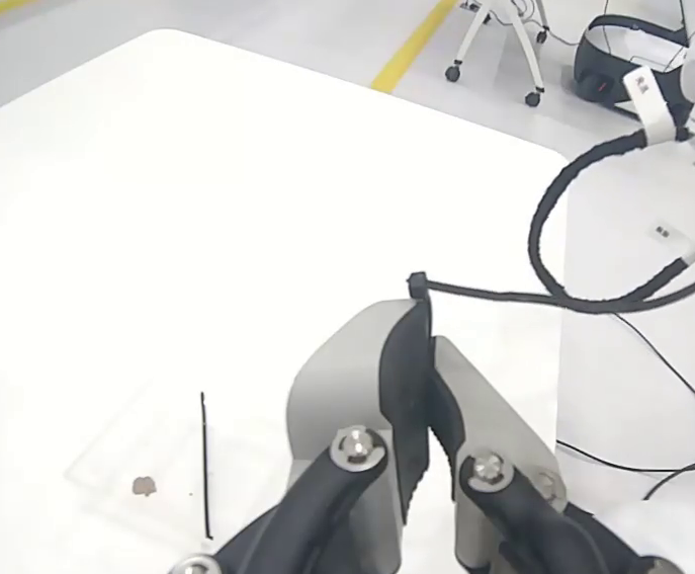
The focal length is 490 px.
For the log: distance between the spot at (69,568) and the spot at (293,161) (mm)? 415 mm.
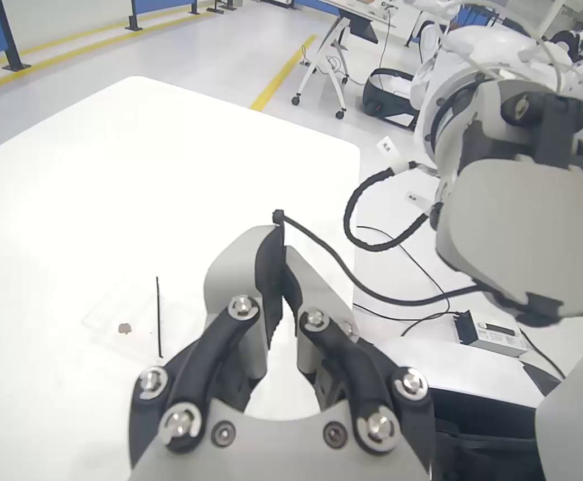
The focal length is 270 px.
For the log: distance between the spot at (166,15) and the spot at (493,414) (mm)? 4744 mm.
